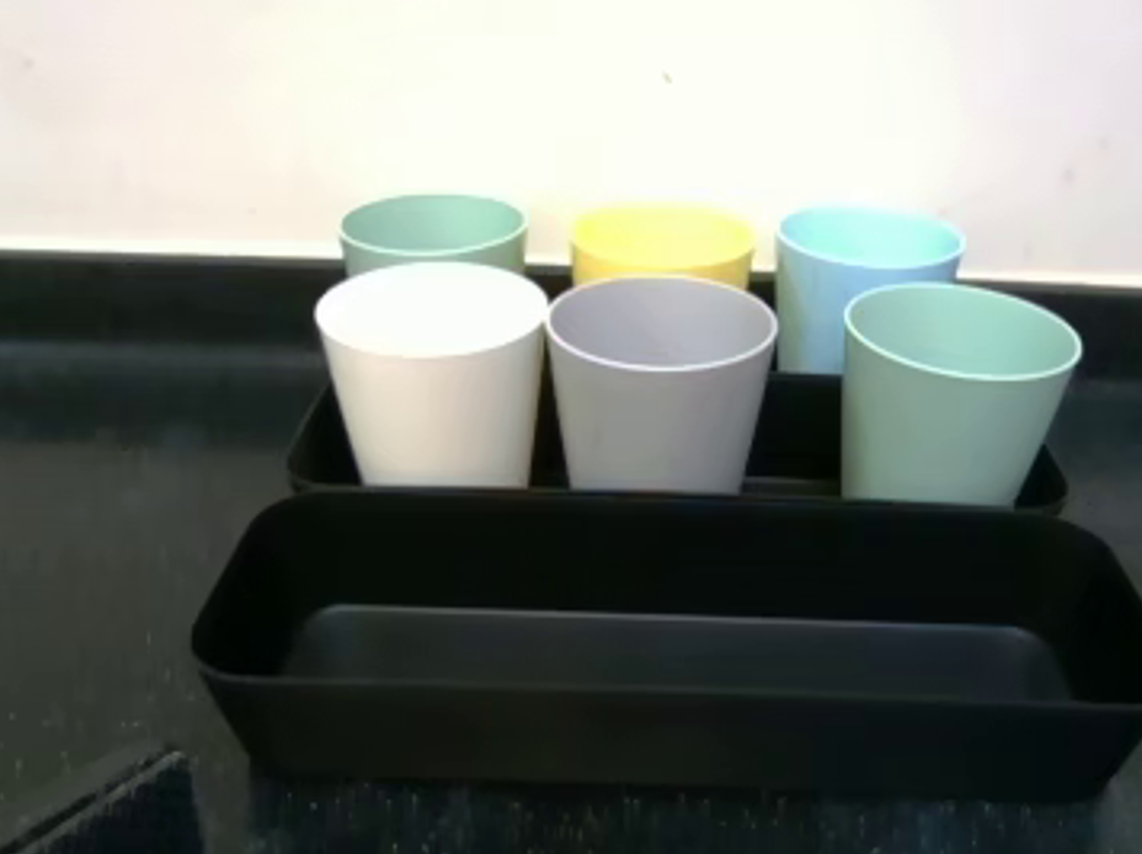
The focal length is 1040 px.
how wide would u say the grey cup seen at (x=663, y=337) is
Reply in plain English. The grey cup seen at (x=663, y=337): about 6.6 cm.
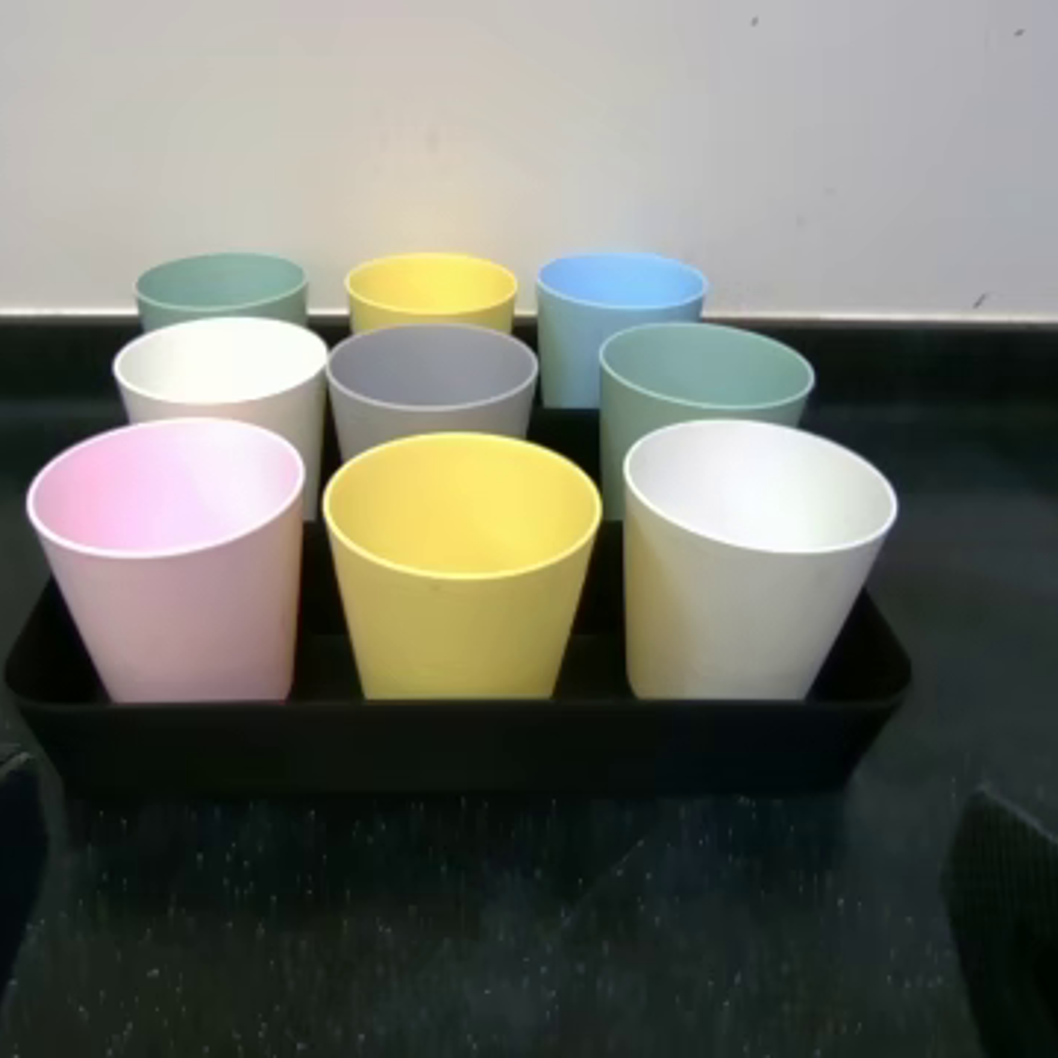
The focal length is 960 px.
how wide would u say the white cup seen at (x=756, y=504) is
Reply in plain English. The white cup seen at (x=756, y=504): about 6.4 cm.
